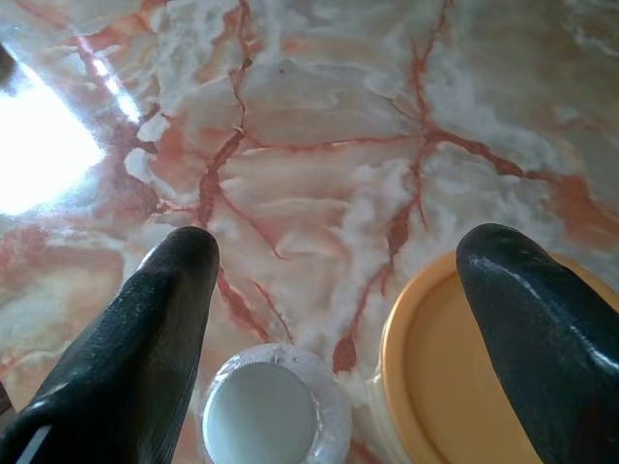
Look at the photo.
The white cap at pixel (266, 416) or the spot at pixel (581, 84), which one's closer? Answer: white cap at pixel (266, 416)
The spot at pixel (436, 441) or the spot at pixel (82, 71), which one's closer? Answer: spot at pixel (436, 441)
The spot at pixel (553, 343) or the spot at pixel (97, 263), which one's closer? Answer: spot at pixel (553, 343)
